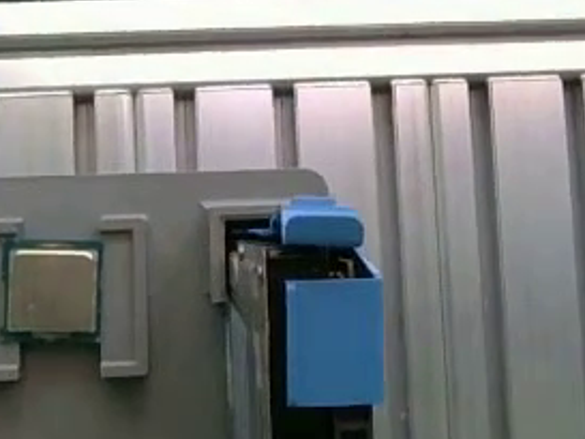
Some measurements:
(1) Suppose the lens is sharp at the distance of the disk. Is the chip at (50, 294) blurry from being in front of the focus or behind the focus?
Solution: behind the focus
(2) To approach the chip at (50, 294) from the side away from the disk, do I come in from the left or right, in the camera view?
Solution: left
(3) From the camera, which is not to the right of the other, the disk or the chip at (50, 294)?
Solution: the chip
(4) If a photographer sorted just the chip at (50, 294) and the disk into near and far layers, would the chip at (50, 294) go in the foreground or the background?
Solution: the background
